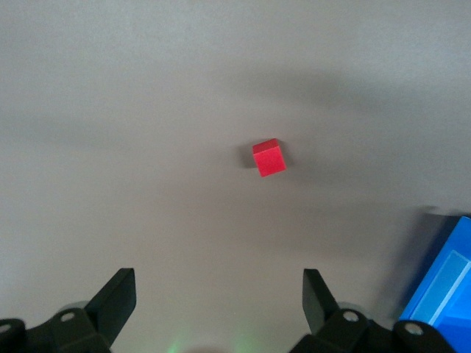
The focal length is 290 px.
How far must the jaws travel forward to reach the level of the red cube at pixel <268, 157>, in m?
around 0.205 m
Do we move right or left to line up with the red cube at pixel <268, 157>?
right
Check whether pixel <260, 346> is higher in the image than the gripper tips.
no
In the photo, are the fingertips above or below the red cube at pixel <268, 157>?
below
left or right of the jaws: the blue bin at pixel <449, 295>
right
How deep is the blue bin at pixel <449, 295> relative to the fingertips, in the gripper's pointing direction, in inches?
around 9.3 in
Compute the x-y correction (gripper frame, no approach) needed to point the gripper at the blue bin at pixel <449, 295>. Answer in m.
0.316 m to the right / 0.126 m down
